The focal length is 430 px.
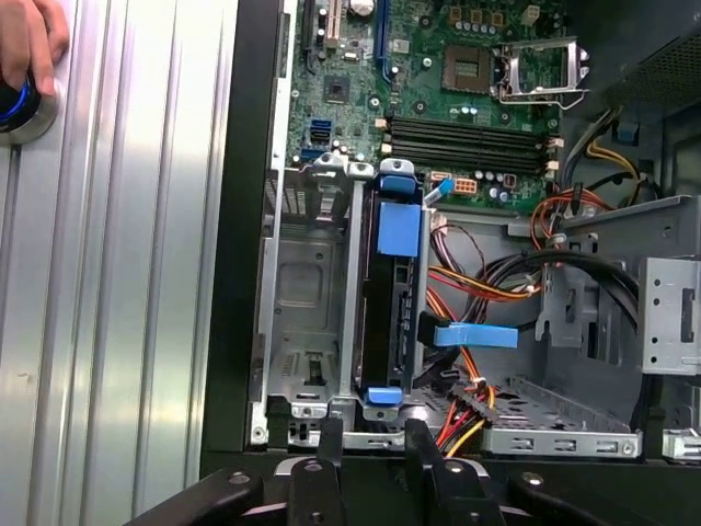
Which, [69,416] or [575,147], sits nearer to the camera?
[69,416]

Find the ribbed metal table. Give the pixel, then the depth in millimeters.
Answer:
(133, 274), 357 millimeters

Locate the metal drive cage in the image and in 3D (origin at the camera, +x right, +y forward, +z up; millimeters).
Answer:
[306,295], at (-37, 366, -22)

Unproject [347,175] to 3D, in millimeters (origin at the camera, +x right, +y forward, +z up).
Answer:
(-1, 218, 47)

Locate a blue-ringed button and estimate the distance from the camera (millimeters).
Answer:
(16,105), 326 millimeters

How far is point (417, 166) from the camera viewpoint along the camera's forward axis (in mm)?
363

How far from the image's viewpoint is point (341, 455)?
12.0 centimetres

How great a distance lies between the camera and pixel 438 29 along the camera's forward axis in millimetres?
369

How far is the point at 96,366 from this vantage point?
35.2 cm

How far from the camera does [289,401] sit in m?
0.21

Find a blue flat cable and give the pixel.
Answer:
[478,334]

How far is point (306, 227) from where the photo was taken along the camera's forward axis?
0.37 meters

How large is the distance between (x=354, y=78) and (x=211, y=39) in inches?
5.06

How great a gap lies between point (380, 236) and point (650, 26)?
25.0 cm

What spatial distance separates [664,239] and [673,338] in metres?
0.06

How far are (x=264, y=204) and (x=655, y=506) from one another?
0.24 meters

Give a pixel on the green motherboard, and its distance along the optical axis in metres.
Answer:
(461, 122), 0.368 metres

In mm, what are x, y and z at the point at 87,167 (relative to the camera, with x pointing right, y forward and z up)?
(-219, 356, 84)

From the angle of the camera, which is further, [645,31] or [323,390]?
[645,31]

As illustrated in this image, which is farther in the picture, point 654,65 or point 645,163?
point 645,163

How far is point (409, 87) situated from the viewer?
0.36 m

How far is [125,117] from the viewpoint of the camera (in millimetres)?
361

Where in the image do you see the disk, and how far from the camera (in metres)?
(394, 295), 0.220 metres
